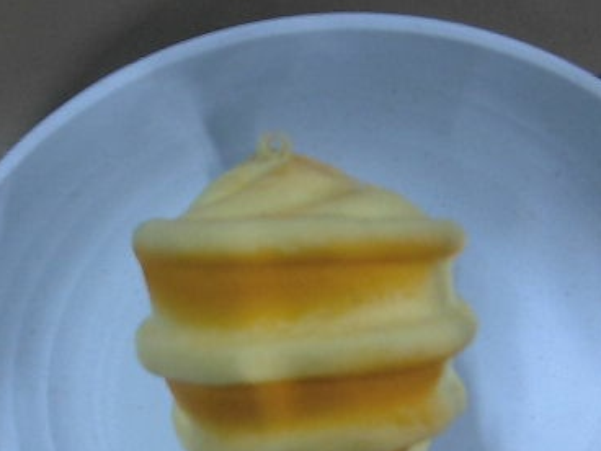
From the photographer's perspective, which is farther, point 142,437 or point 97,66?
point 142,437

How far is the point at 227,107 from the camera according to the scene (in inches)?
6.45

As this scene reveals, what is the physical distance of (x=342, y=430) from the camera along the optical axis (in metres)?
0.124

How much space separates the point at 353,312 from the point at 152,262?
0.034m

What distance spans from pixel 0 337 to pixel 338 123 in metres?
0.094

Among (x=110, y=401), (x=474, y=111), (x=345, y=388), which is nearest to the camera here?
(x=345, y=388)

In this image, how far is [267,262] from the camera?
0.393 feet

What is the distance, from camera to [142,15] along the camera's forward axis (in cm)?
16.9

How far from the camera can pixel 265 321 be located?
0.400ft

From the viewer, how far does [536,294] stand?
188 millimetres

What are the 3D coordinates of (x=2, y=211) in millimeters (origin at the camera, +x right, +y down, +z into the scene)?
(-62, -3, 156)

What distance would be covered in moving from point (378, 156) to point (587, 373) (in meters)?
0.078

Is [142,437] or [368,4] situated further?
[142,437]

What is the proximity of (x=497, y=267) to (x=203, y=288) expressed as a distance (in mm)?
90

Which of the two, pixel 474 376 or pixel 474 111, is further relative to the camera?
pixel 474 376

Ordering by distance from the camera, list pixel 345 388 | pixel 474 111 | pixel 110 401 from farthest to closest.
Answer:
pixel 110 401
pixel 474 111
pixel 345 388

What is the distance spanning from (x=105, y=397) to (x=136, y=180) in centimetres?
6.0

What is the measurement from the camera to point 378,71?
0.162 m

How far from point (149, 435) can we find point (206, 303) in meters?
0.088

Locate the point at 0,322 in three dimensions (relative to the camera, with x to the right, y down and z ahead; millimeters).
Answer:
(-70, 23, 174)

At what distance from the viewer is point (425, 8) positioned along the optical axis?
17.1 cm

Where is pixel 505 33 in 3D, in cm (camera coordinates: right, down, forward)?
(4.5, -4.3, 17.3)

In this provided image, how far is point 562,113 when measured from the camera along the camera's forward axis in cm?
16.6
